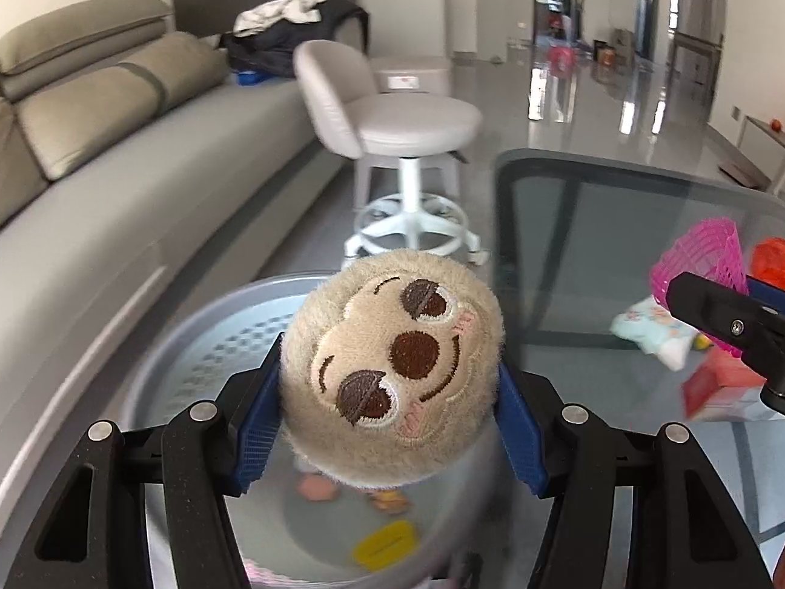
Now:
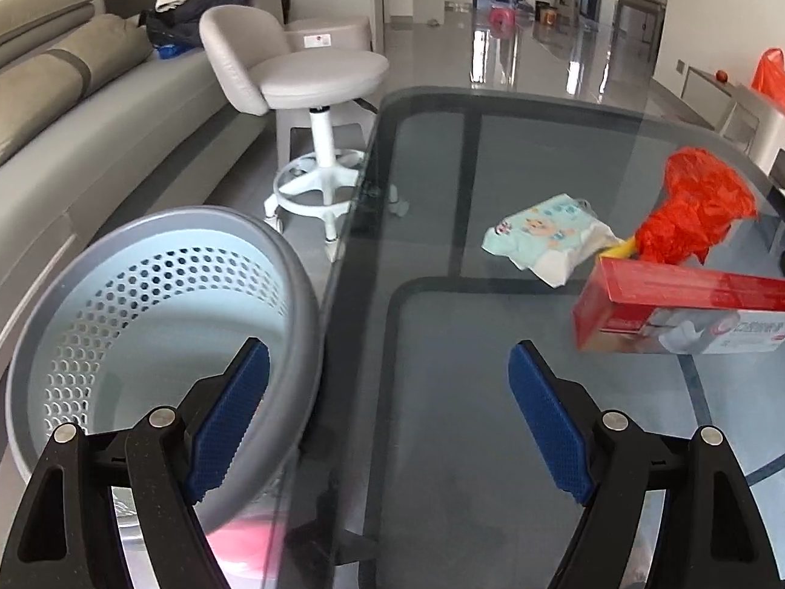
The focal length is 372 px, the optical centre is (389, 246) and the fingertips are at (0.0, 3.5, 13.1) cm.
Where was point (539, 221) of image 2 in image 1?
[661, 309]
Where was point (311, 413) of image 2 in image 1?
[495, 488]
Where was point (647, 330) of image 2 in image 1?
[738, 405]
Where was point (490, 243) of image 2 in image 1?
[621, 328]
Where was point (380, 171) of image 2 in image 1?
[503, 240]
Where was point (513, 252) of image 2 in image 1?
[641, 338]
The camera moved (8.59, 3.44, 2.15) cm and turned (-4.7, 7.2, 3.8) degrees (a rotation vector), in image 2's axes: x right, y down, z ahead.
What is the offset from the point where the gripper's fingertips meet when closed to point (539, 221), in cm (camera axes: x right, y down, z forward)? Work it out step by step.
In image 1: (661, 309)
Lens distortion: too large to triangulate
Depth by eye ≈ 24.9 cm
Right of the camera ≈ 10.7 cm
Down from the camera ≈ -1.8 cm
Offset = (right, down, depth) − fingertips = (10.7, -1.8, 24.9) − (0.0, 3.5, 13.1) = (10.7, -5.3, 11.8) cm
Between the fingers? no
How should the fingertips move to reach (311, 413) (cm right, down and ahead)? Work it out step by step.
In image 1: (495, 488)
Lens distortion: too large to triangulate
Depth by eye ≈ 18.7 cm
Right of the camera ≈ -4.3 cm
Down from the camera ≈ 9.2 cm
Offset = (right, down, depth) − fingertips = (-4.3, 9.2, 18.7) − (0.0, 3.5, 13.1) = (-4.3, 5.7, 5.6) cm
Between the fingers? no
